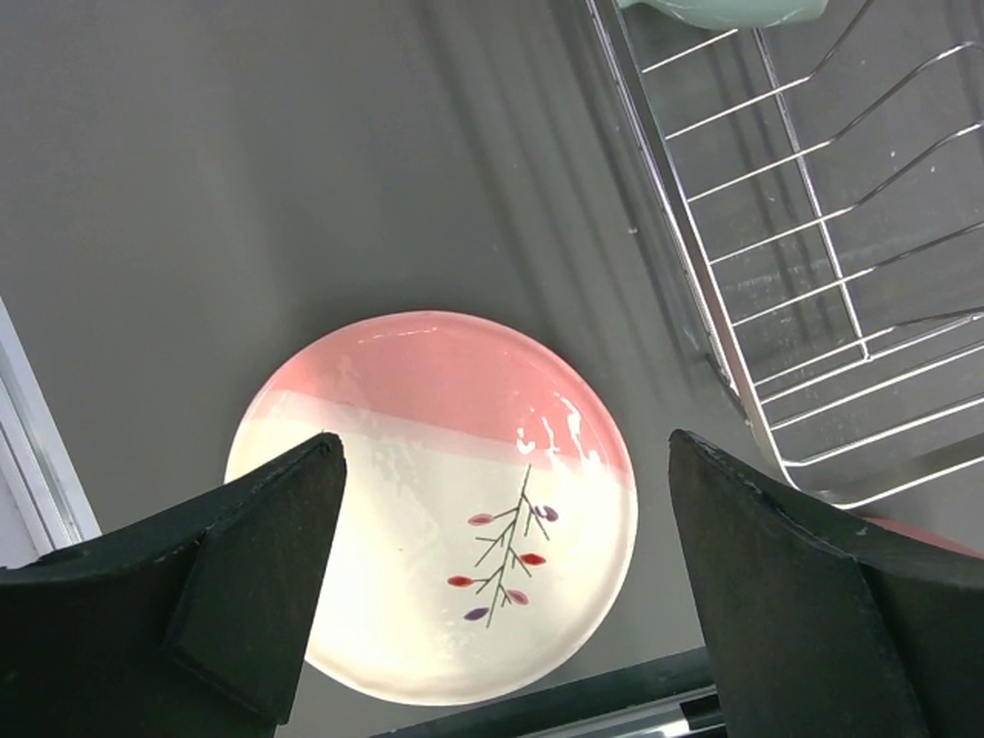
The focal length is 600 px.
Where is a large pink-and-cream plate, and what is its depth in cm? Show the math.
Location: (486, 534)
Endpoints: (364, 322), (525, 685)
Apparent size = √((525 - 364)² + (685 - 322)²) = 397 px
Real size ≈ 20.9 cm
Depth = focal length · real size / apparent size = 600 · 20.9 / 397 = 31.6 cm
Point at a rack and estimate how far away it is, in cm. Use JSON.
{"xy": [858, 395], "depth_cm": 30.2}
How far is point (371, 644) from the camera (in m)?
0.320
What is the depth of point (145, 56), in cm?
28.5
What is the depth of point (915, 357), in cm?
29.9
